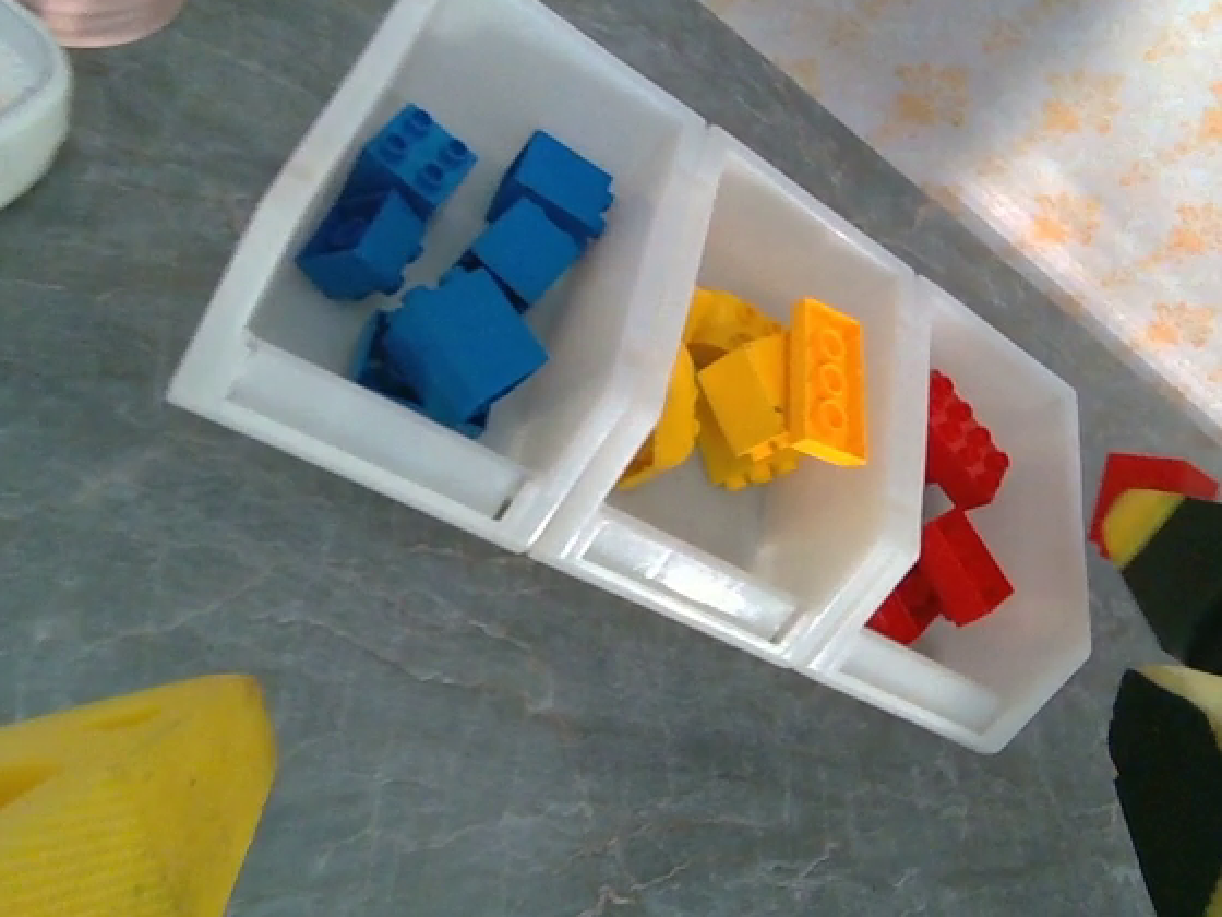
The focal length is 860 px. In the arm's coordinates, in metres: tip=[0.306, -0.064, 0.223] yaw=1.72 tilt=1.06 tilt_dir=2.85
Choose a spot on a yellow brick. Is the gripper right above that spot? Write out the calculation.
Yellow brick: pixel (828, 426)
Spot straight below the gripper: (255, 783)
Error right in the image: about 0.160 m
Error up in the image: about 0.123 m
Image right, in the arm's axes = (cos(yaw), sin(yaw)) = (cos(1.72), sin(1.72)) = (-0.149, 0.989)
Image up, in the arm's axes = (-sin(yaw), cos(yaw)) = (-0.989, -0.149)
Move = error right * image right + error up * image up = 0.160 * (-0.149, 0.989) + 0.123 * (-0.989, -0.149) = (-0.145, 0.140) m
Goal = tip + move = (0.306, -0.064) + (-0.145, 0.140) = (0.161, 0.076) m
Length of the move = sqrt((-0.145)^2 + 0.140^2) = 0.202 m
Lined up (within 0.02 m)? 0.202 >= 0.02, so no
